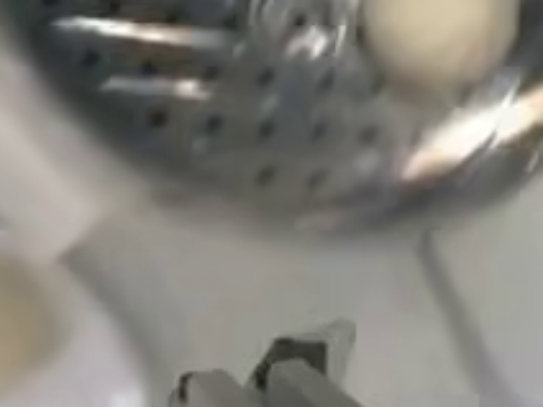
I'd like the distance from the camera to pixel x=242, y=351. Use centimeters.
around 54.4 centimeters
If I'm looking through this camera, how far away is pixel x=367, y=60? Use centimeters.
around 39.0 centimeters
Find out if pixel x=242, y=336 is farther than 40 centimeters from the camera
yes
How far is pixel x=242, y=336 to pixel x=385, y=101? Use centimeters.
around 21.0 centimeters
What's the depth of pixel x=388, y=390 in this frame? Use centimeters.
around 57.2 centimeters
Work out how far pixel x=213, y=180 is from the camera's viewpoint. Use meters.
around 0.382 meters
